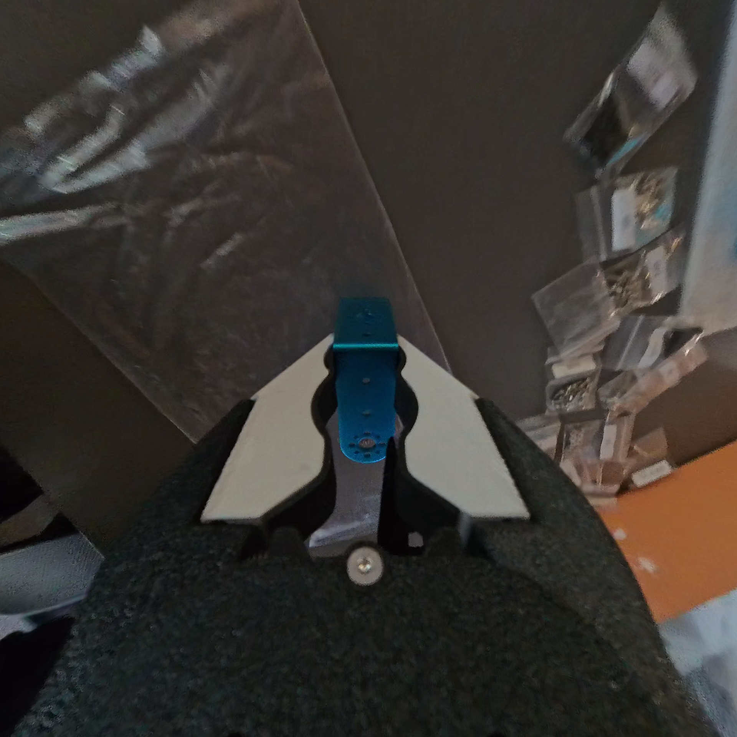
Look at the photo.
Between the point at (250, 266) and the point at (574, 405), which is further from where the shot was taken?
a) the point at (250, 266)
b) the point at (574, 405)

b)

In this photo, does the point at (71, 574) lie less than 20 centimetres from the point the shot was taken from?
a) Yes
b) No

b)

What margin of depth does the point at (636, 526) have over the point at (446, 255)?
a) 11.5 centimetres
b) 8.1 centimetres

b)

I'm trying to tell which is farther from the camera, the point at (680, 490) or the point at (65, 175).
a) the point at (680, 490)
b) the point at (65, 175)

a)

